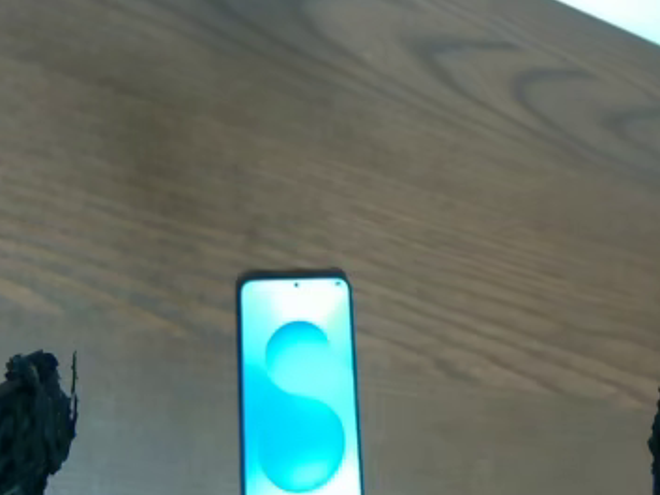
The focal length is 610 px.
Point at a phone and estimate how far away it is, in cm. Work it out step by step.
Location: (296, 355)
Edge pixels: (239, 404), (355, 401)
Size in pixels = sqrt((355 - 239)**2 + (404 - 401)**2) = 116 px
Real size ~ 7.3 cm
Depth = focal length * real size / size in pixels = 610 * 7.3 / 116 = 38.4 cm
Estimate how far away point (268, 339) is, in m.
0.38
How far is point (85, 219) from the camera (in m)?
0.36
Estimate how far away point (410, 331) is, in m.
0.42
